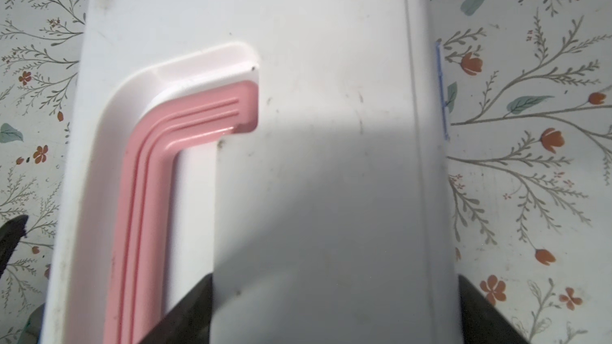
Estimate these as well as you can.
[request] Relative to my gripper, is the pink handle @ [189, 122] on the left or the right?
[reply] Left.
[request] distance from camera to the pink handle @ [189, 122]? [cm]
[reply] 10.1 cm.
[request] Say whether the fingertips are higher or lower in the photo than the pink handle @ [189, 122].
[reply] Lower.
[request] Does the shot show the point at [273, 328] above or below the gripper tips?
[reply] Below.
